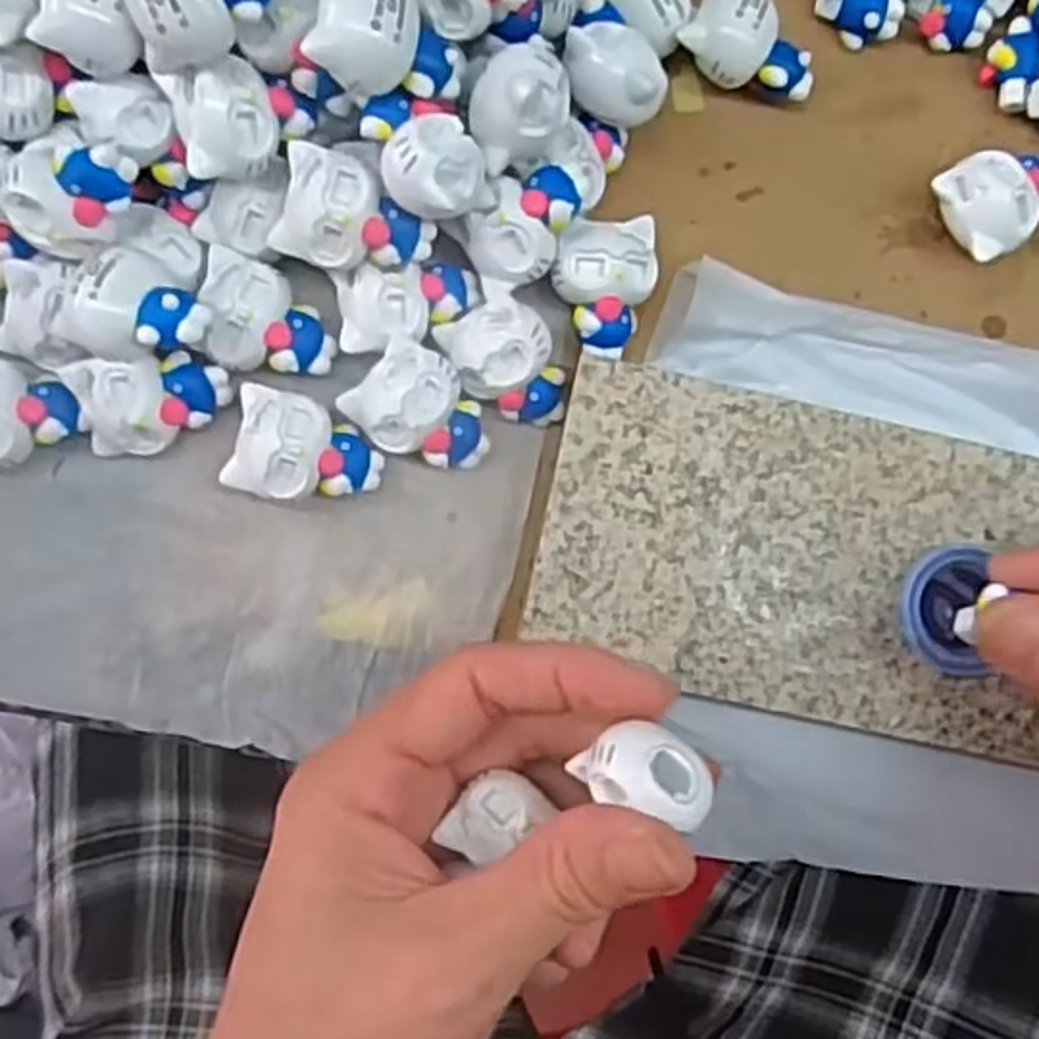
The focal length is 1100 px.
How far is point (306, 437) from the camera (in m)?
0.255
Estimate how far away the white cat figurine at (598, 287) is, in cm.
27.3
